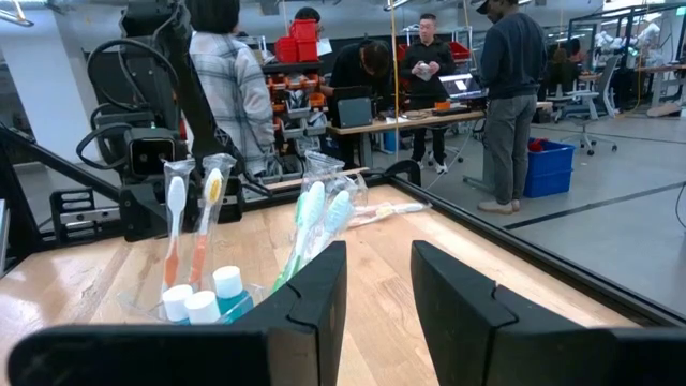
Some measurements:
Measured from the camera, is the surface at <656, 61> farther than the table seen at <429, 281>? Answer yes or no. yes
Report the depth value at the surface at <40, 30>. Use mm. approx. 3887 millimetres
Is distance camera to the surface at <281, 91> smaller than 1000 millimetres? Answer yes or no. no
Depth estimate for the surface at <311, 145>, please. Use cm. approx. 230.0 centimetres
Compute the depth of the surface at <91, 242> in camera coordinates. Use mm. approx. 634 millimetres
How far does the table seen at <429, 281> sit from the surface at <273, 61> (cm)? approx. 226.1 centimetres
